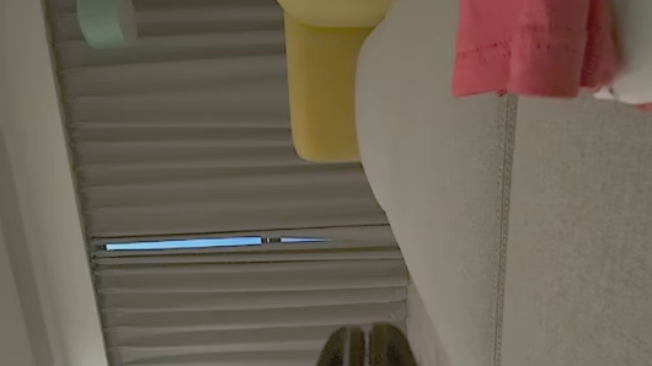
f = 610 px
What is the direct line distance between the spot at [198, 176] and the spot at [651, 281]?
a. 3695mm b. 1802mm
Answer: a. 3695mm
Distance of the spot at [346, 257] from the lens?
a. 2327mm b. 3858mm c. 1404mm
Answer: b. 3858mm
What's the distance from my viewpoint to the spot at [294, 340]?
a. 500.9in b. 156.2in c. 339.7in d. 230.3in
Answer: b. 156.2in
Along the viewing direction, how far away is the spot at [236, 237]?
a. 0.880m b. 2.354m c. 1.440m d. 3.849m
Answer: d. 3.849m
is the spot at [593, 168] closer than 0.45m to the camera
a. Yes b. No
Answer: a. Yes
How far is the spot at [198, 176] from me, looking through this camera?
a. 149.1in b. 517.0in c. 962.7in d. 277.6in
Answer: a. 149.1in
